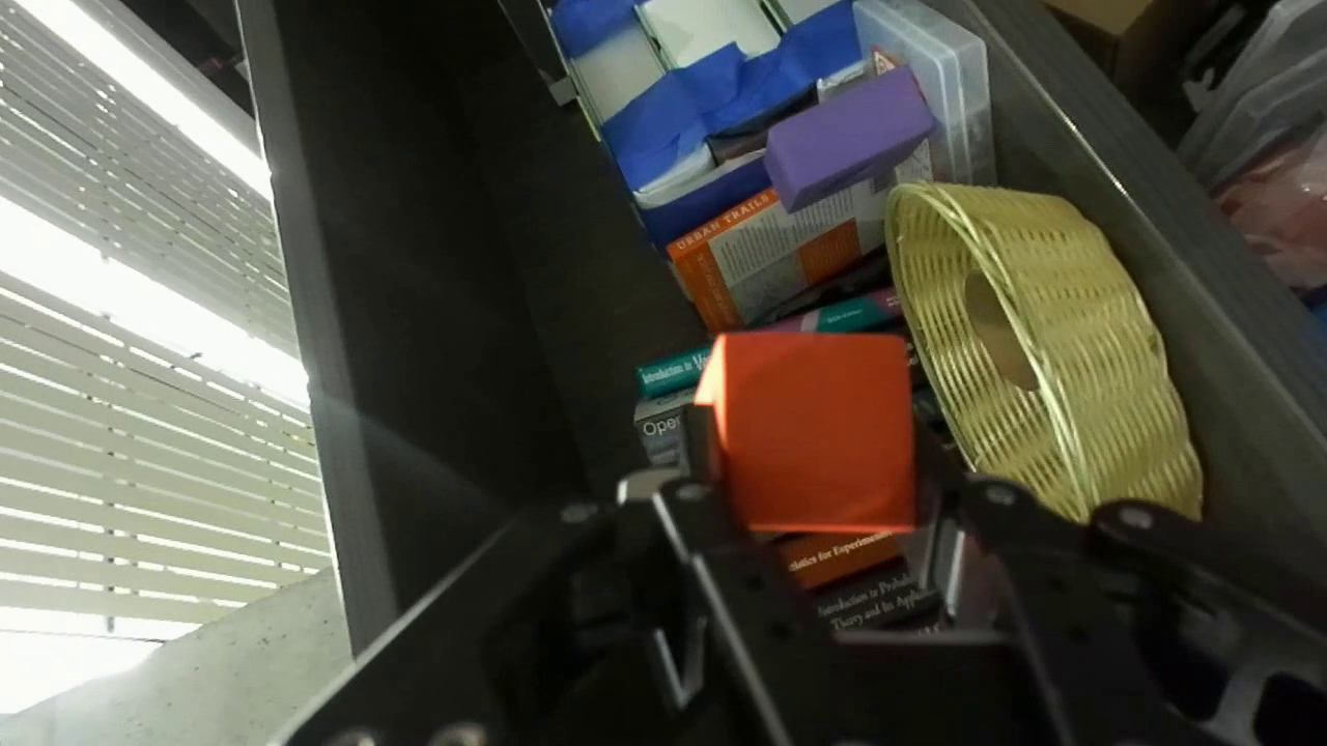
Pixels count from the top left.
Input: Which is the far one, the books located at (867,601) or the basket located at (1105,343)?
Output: the books
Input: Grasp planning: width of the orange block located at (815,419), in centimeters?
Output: ~4 centimeters
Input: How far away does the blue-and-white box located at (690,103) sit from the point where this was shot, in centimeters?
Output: ~47 centimeters
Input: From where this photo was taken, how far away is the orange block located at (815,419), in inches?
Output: ~6 inches
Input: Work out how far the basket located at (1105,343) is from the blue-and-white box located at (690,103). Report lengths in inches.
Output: ~11 inches
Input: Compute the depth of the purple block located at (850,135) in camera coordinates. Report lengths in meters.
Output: ~0.38 meters
